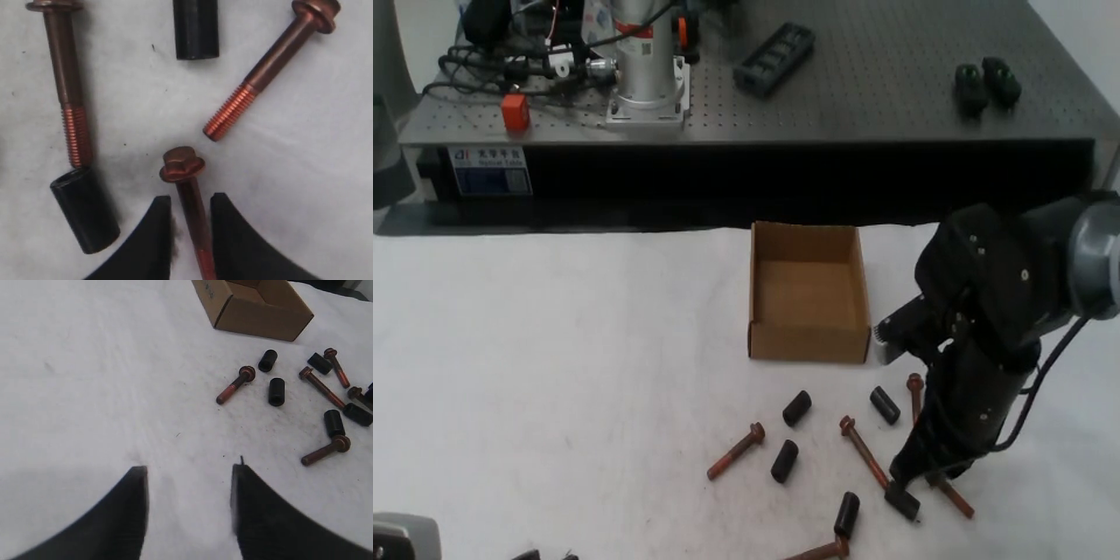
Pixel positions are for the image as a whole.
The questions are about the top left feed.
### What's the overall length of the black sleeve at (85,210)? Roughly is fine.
4 cm.

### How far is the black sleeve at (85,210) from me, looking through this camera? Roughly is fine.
13 cm.

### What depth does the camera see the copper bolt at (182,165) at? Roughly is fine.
13 cm.

